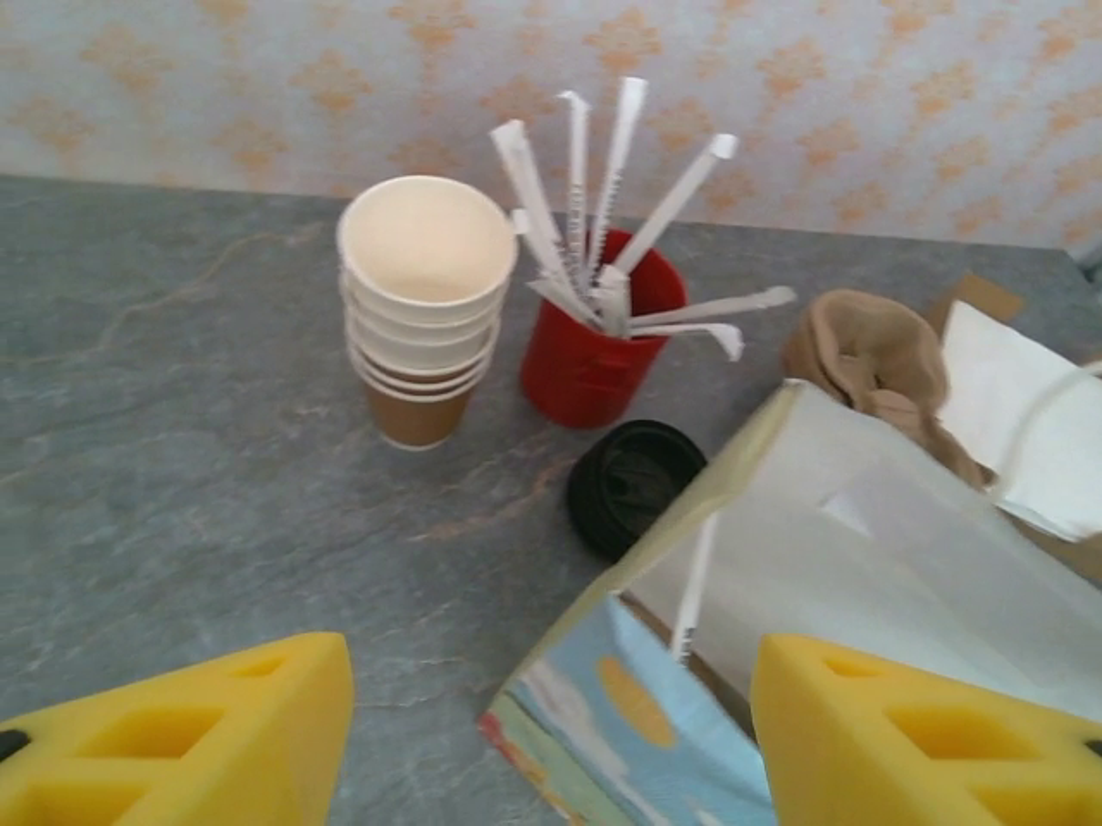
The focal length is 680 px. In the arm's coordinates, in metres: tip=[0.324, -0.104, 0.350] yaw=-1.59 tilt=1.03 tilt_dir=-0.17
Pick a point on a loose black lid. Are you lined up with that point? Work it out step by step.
Loose black lid: at (634, 486)
Where the gripper would land if lowered vertically: (411, 792)
Gap right in the image ≈ 0.126 m
Gap up in the image ≈ 0.178 m
Image right, in the arm's axes = (cos(yaw), sin(yaw)) = (cos(-1.59), sin(-1.59)) = (-0.019, -1.000)
Image up, in the arm's axes = (-sin(yaw), cos(yaw)) = (1.000, -0.019)
Move = gap right × image right + gap up × image up = 0.126 × (-0.019, -1.000) + 0.178 × (1.000, -0.019) = (0.176, -0.129) m
New position = tip + move = (0.324, -0.104) + (0.176, -0.129) = (0.500, -0.233) m
Length of the move = √(0.176² + (-0.129)²) = 0.218 m
Lined up (within 0.02 m)? 0.218 ≥ 0.02, so no
